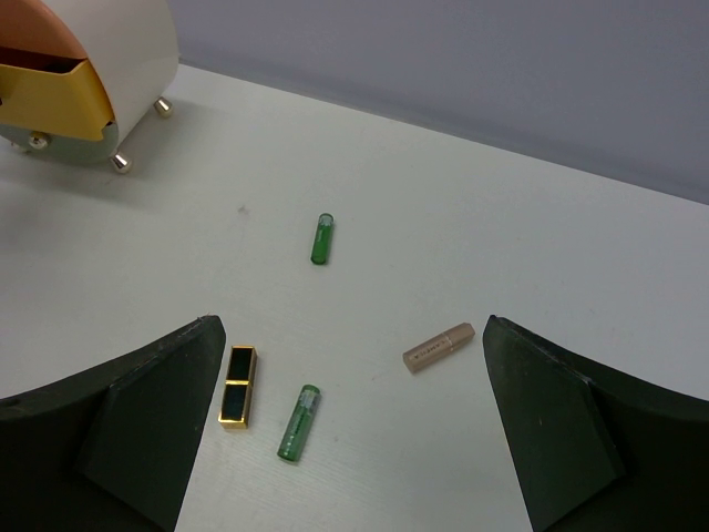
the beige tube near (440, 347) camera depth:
0.442 meters
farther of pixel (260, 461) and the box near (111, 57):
the box near (111, 57)
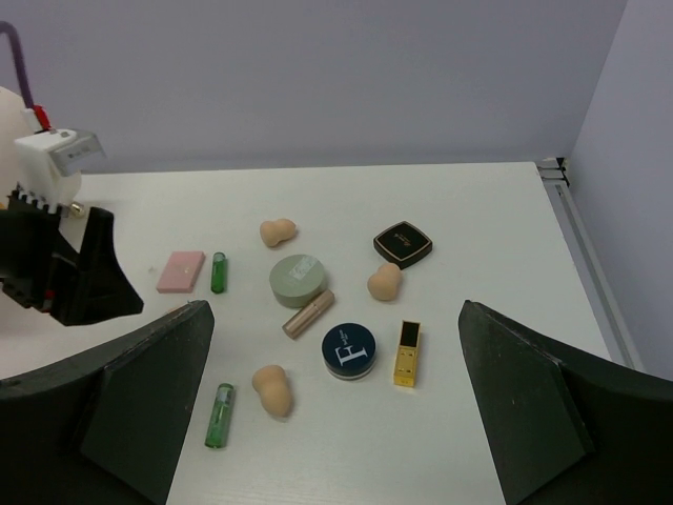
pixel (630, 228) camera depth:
0.544 meters
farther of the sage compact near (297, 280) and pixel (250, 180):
pixel (250, 180)
